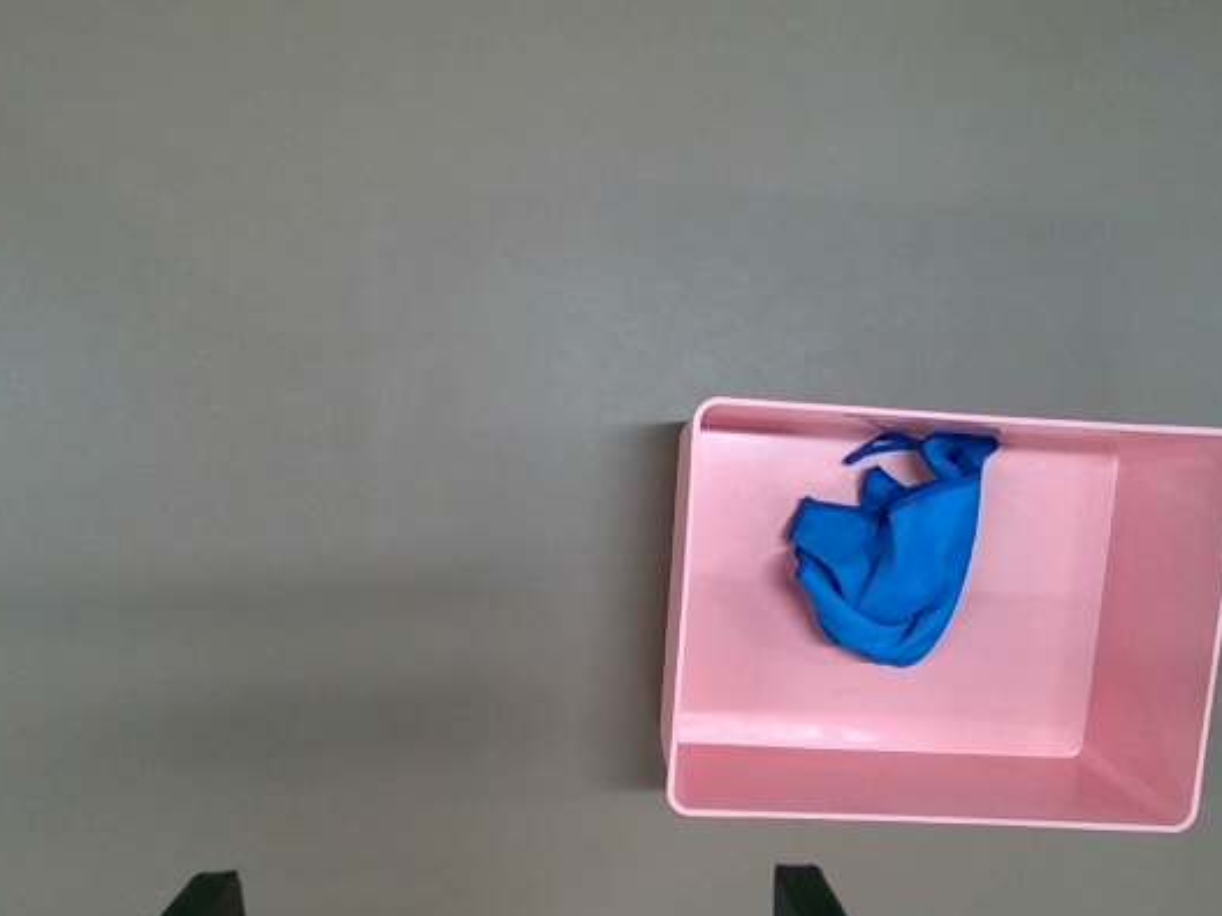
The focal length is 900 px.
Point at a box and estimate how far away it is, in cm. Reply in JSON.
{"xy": [1060, 703], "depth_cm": 62.8}
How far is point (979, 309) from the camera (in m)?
0.592
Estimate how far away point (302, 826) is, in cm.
62.3
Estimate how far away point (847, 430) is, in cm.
58.1
